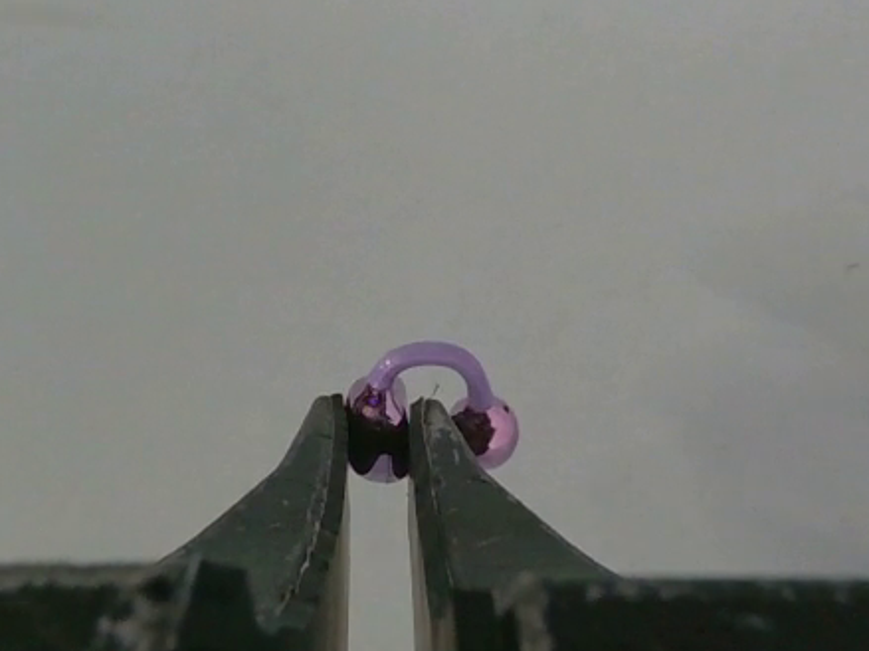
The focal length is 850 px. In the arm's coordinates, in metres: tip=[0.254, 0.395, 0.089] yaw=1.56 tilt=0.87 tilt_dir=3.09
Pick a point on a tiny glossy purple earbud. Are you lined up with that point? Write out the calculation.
Tiny glossy purple earbud: pixel (377, 400)
Where the gripper would land if it went straight down: (373, 380)
Error right in the picture: about -0.002 m
Error up in the picture: about 0.003 m
Picture right, in the arm's axes = (cos(yaw), sin(yaw)) = (cos(1.56), sin(1.56)) = (0.011, 1.000)
Picture up, in the arm's axes = (-sin(yaw), cos(yaw)) = (-1.000, 0.011)
Move = error right * picture right + error up * picture up = -0.002 * (0.011, 1.000) + 0.003 * (-1.000, 0.011) = (-0.003, -0.002) m
New position = tip + move = (0.254, 0.395) + (-0.003, -0.002) = (0.251, 0.393) m
Distance to move = sqrt((-0.003)^2 + (-0.002)^2) = 0.004 m
Lined up (within 0.02 m)? 0.004 < 0.02, so yes
